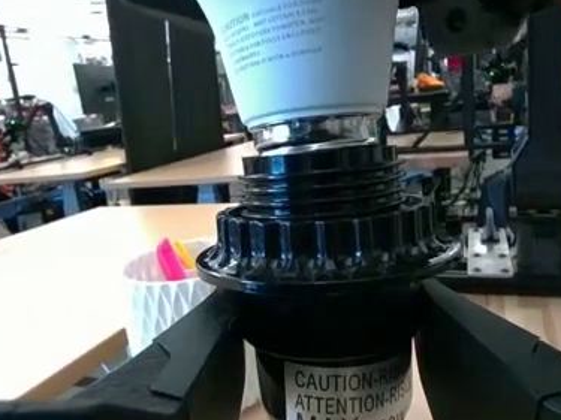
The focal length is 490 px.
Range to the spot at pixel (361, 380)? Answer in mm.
90 mm.

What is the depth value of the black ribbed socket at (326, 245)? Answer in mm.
84 mm.

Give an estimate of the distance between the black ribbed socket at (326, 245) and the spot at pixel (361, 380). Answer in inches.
1.1 in.

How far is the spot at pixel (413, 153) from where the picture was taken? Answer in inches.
81.2 in.

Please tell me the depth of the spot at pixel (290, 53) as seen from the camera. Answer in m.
0.084 m.

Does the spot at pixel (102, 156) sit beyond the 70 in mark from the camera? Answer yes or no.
Yes.

